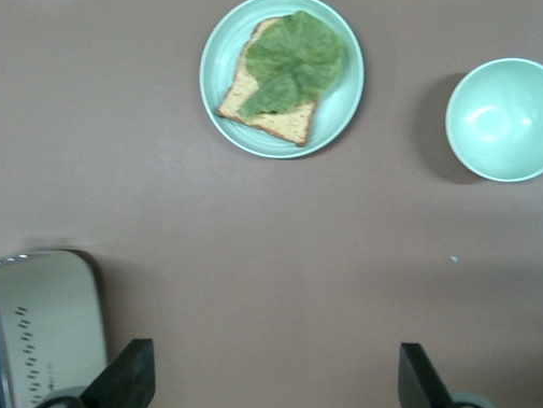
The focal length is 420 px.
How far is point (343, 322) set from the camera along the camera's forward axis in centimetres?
53.0

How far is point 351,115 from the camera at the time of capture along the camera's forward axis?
496 millimetres

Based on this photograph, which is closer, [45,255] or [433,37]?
[433,37]

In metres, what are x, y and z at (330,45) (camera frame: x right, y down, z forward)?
(0.071, -0.188, 0.492)

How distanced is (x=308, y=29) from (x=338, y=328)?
0.373 metres

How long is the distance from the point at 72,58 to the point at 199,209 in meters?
0.265

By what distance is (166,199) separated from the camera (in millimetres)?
564

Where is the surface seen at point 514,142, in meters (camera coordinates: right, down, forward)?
(0.288, -0.073, 0.471)

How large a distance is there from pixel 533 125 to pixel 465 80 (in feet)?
0.336

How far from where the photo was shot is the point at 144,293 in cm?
57.5

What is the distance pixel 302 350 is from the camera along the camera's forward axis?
0.541 metres

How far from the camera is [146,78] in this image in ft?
1.839

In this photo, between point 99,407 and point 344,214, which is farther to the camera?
point 344,214

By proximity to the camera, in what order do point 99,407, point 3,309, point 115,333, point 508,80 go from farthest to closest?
point 115,333 > point 508,80 > point 3,309 > point 99,407

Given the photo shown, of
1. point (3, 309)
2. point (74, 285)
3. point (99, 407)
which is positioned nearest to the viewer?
point (99, 407)

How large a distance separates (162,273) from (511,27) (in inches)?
21.23

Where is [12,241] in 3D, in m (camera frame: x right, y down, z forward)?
(-0.359, 0.053, 0.603)

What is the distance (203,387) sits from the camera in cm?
56.6

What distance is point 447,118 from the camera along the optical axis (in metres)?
0.452

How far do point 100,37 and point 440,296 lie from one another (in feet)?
1.824

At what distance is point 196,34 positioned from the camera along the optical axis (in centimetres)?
54.7

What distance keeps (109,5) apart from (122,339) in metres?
0.446
